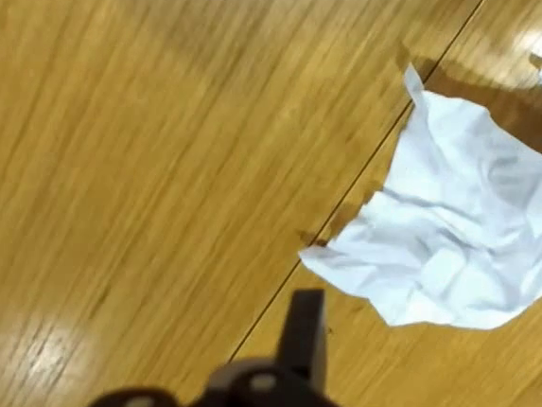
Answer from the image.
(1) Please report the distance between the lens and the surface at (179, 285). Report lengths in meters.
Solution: Close to 0.41 m.
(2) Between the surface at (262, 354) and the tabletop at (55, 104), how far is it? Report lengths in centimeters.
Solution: I get 18 cm.
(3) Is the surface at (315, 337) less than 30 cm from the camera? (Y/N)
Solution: Y
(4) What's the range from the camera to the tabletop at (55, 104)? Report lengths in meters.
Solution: I'd say 0.38 m.
